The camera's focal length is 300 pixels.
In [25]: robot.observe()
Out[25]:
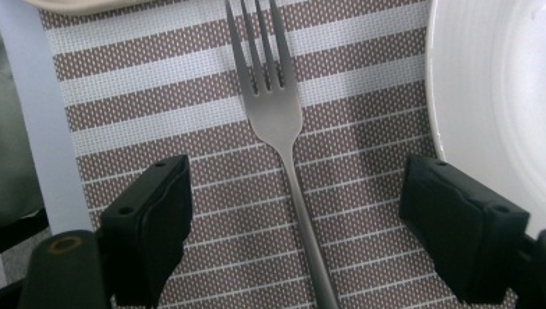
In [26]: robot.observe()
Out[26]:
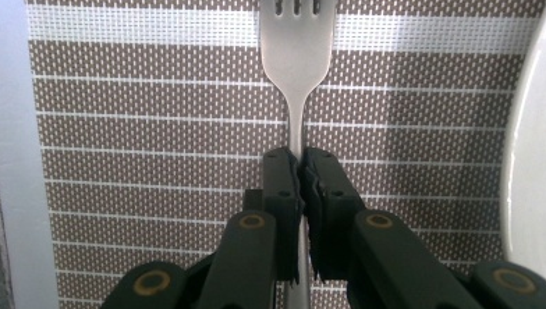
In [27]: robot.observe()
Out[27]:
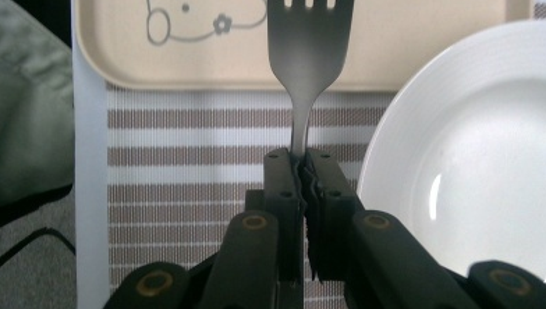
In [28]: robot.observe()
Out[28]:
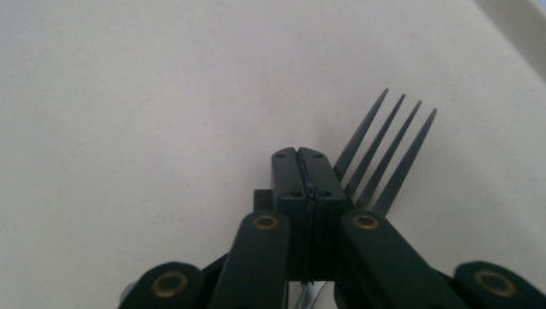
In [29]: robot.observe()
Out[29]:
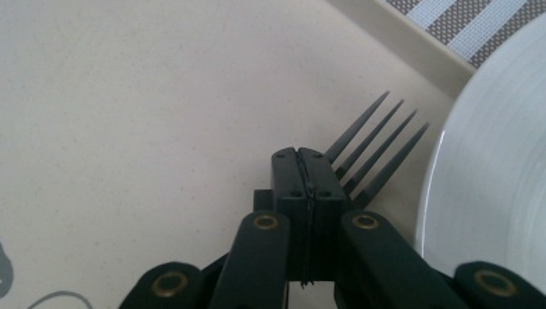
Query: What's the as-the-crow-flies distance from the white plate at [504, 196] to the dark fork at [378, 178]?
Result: 0.04 m.
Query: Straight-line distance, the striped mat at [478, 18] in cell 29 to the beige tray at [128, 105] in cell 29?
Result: 0.16 m.
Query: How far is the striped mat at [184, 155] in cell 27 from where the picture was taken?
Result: 0.18 m.
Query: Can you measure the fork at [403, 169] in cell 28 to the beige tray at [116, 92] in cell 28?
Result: 0.12 m.
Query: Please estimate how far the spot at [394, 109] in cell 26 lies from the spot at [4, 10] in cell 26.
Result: 0.14 m.
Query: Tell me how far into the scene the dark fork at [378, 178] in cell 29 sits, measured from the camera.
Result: 0.12 m.
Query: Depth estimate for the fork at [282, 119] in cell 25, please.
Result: 0.13 m.
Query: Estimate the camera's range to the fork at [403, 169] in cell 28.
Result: 0.12 m.
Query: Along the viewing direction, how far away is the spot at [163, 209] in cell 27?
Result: 0.18 m.
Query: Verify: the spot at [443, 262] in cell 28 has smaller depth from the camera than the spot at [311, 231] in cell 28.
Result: No.
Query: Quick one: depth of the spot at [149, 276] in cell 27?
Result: 0.06 m.
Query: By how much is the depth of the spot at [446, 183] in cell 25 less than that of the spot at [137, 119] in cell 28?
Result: 0.05 m.
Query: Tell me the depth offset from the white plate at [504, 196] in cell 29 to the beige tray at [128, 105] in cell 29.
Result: 0.04 m.
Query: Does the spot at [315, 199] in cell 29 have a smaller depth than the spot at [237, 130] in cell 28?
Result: Yes.
